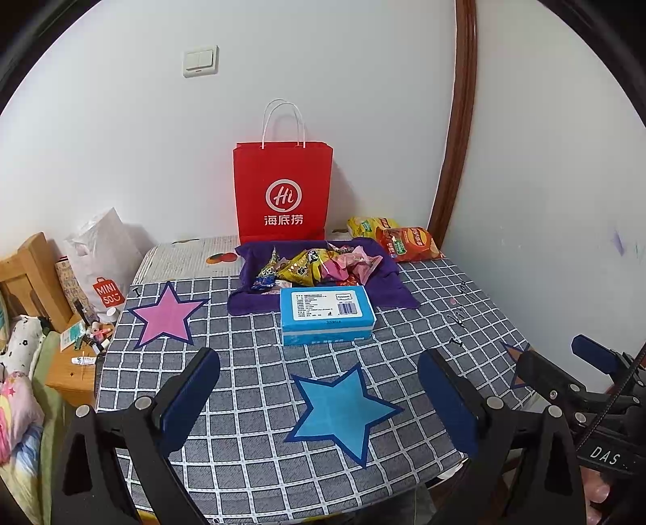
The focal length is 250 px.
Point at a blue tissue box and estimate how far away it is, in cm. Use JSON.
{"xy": [321, 314], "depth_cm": 40.2}
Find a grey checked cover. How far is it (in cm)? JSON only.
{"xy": [236, 467], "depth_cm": 23.7}
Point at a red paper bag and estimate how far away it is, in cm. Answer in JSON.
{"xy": [281, 181], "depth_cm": 52.9}
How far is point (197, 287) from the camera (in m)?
0.502
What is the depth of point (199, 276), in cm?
53.7
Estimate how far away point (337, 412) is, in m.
0.319
